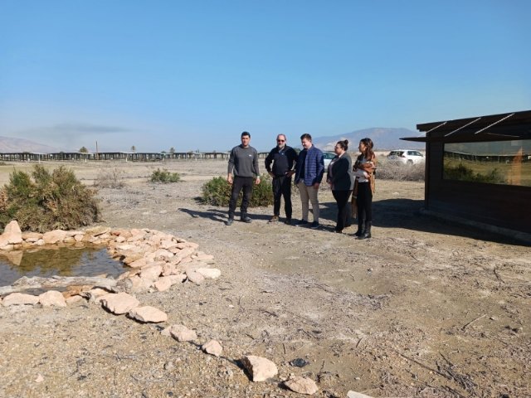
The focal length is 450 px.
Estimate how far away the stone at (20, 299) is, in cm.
454.7
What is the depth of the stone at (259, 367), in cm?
325.4
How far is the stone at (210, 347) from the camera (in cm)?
356.2
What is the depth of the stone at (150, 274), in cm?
560.9
